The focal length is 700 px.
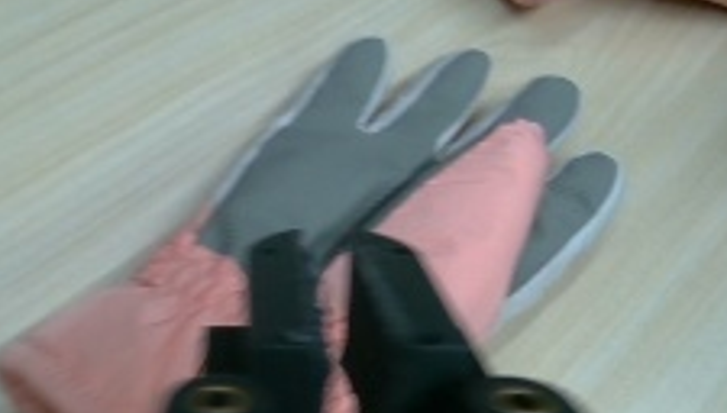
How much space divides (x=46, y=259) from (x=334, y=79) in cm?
11.9

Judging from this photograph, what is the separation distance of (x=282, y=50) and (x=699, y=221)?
182 mm

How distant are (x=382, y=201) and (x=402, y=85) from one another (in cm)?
8.2

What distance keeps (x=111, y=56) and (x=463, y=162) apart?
143 mm

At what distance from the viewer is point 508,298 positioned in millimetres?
231

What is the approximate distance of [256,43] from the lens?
0.943 ft

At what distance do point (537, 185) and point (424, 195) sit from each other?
41mm

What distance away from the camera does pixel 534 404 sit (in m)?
0.074

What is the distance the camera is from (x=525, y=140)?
0.227 m

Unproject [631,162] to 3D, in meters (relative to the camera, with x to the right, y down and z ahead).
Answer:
(0.109, -0.017, 0.308)

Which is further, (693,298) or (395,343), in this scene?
(693,298)

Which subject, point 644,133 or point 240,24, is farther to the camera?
point 644,133

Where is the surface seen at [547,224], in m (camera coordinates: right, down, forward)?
(0.061, 0.006, 0.247)

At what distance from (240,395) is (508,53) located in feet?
0.910

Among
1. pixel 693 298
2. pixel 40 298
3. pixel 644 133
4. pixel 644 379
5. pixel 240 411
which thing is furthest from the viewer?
pixel 644 133

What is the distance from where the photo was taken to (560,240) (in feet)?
0.807

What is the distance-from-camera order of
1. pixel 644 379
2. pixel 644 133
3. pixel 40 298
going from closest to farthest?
pixel 40 298
pixel 644 379
pixel 644 133

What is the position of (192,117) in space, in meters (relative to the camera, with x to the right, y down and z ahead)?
(-0.065, -0.034, 0.260)

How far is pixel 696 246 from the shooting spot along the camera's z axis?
0.964 feet

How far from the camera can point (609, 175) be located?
0.262m

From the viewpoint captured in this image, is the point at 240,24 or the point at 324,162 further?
the point at 240,24

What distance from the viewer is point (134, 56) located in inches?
10.53

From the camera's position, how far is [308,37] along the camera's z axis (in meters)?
0.296
